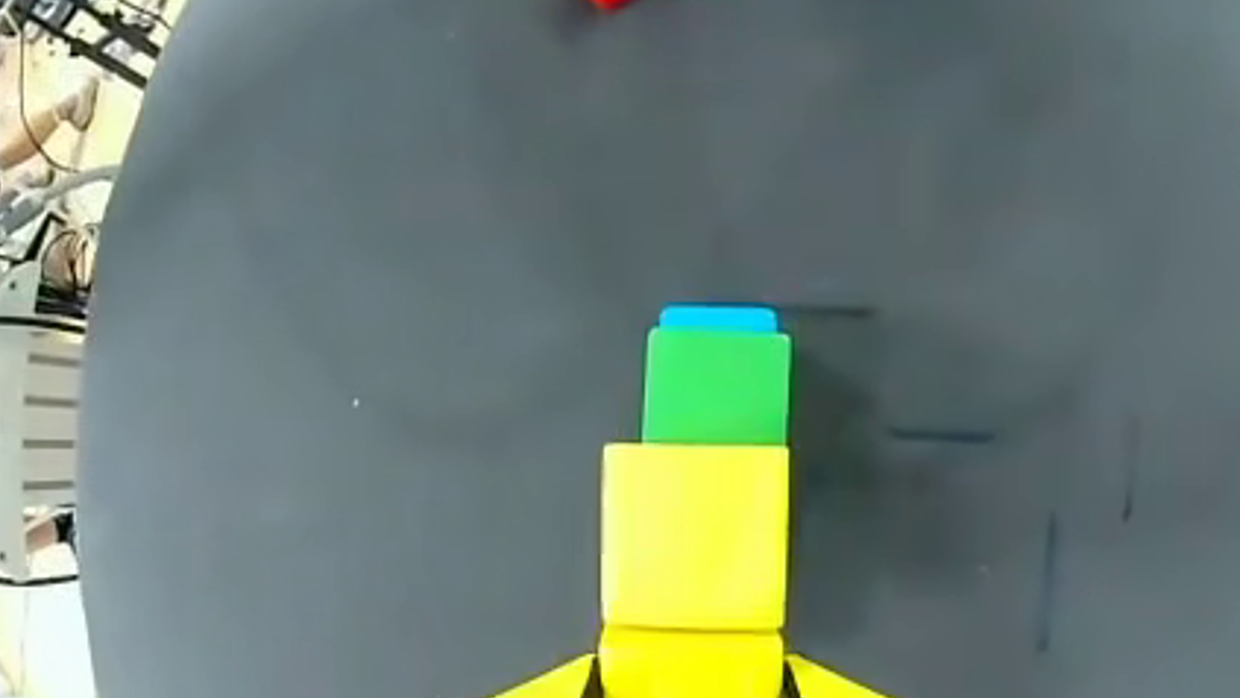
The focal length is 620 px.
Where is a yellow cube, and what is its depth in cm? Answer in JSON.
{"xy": [690, 511], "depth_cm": 10.2}
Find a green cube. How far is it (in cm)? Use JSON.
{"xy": [716, 388], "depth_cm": 12.8}
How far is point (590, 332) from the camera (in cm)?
19.0
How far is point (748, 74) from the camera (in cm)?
18.9
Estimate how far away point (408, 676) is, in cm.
19.2
